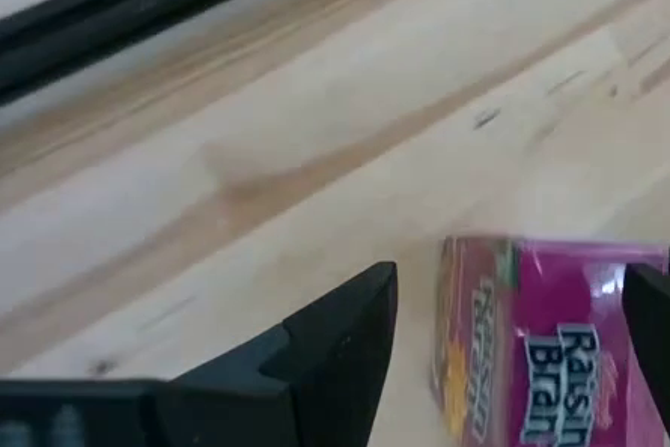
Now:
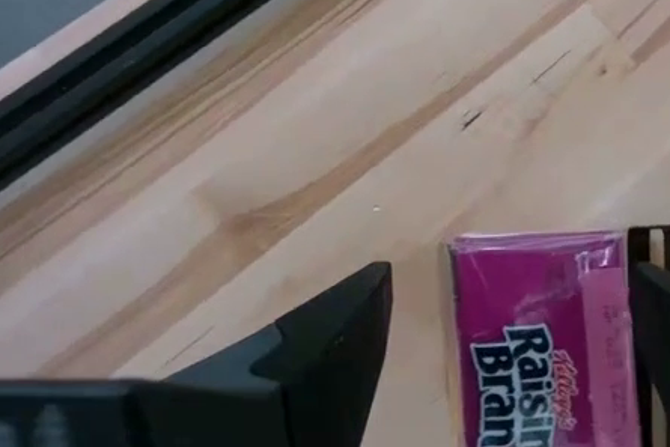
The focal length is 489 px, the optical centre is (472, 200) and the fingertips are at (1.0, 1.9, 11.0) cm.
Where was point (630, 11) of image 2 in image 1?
[643, 41]
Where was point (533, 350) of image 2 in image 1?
[582, 351]
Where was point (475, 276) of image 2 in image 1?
[535, 274]
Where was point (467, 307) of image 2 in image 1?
[524, 304]
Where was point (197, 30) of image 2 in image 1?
out of view
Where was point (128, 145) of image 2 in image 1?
[129, 92]
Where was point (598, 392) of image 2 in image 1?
[634, 394]
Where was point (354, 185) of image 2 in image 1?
[363, 169]
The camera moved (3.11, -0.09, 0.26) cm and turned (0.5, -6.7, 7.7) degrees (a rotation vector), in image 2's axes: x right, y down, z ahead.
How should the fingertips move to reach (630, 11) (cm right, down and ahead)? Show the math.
Same point in image 1: (643, 41)
Lens distortion: small
With the camera's turn undone = (643, 41) rotated by (-0.5, 6.7, -7.7) degrees = (685, 12)
Disparity in x = 685 - 630 = 55 px
Pixels from centre = 685 - 472 = 213 px
Depth = (focal length × move right - pixels from centre × move ahead) / disparity = (489 × 3.11 - 213 × 0.26) / 55 = (1520.79 - 55.38) / 55 = 1465.41 / 55 = 26.6 cm
Right of the camera ≈ 8.6 cm
Down from the camera ≈ -10.4 cm
From the fingertips = (right, down, depth) - fingertips = (8.6, -10.4, 26.6) - (1.0, 1.9, 11.0) = (7.6, -12.3, 15.6) cm
Between the fingers? no
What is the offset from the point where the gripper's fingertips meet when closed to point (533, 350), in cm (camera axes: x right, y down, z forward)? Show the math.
Same point in image 1: (582, 351)
Lens distortion: small
With the camera's turn undone = (582, 351) rotated by (-0.5, 6.7, -7.7) degrees = (665, 341)
Disparity in x = 665 - 533 = 132 px
Pixels from centre = 665 - 472 = 193 px
Depth = (focal length × move right - pixels from centre × move ahead) / disparity = (489 × 3.11 - 193 × 0.26) / 132 = (1520.79 - 50.18) / 132 = 1470.61 / 132 = 11.1 cm
Right of the camera = (x - centre x) × depth / focal length = (533 - 472) × 11.1 / 489 = 1.4 cm
Down from the camera = (y - centre y) × depth / focal length = (350 - 200) × 11.1 / 489 = 3.4 cm
From the fingertips = (right, down, depth) - fingertips = (1.4, 3.4, 11.1) - (1.0, 1.9, 11.0) = (0.4, 1.5, 0.1) cm
Between the fingers? maybe
